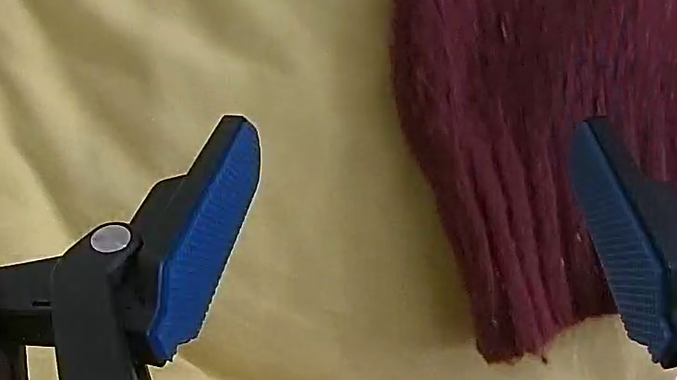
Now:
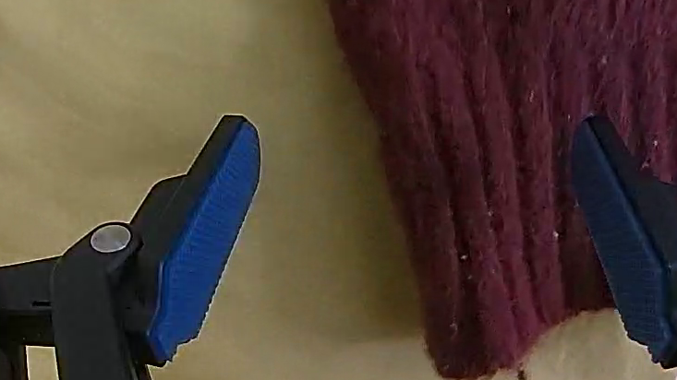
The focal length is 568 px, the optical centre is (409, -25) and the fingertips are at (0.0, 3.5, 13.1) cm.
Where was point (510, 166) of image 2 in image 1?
[527, 213]
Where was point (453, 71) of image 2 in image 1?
[484, 154]
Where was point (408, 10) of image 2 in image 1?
[453, 114]
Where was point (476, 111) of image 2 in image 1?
[501, 179]
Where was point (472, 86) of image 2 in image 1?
[498, 162]
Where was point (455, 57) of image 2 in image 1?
[485, 144]
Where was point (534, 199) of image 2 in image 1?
[545, 237]
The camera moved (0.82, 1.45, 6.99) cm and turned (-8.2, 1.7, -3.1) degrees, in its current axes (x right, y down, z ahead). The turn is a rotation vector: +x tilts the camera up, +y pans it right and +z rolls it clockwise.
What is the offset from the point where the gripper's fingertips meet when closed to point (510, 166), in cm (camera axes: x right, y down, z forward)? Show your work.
In image 1: (527, 213)
Lens distortion: too large to triangulate
Estimated depth ≈ 13.9 cm
Right of the camera ≈ 2.6 cm
Down from the camera ≈ 4.9 cm
Offset = (right, down, depth) − fingertips = (2.6, 4.9, 13.9) − (0.0, 3.5, 13.1) = (2.6, 1.4, 0.8) cm
Would the fingertips close on that exact spot? maybe
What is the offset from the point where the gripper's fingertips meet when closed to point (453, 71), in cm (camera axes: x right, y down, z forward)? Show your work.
In image 1: (484, 154)
Lens distortion: small
With the camera's turn undone = (484, 154) rotated by (8.2, -1.7, 3.1) degrees = (457, 71)
Parallax in x = 457 − 453 = 4 px, too small to triangulate
Estimated depth ≈ 14.2 cm
Right of the camera = (x − centre x) × depth / focal length = (453 − 409) × 14.2 / 568 = 1.1 cm
Down from the camera = (y − centre y) × depth / focal length = (71 − (-25)) × 14.2 / 568 = 2.4 cm
Offset = (right, down, depth) − fingertips = (1.1, 2.4, 14.2) − (0.0, 3.5, 13.1) = (1.1, -1.1, 1.1) cm
Would the fingertips close on that exact spot? maybe
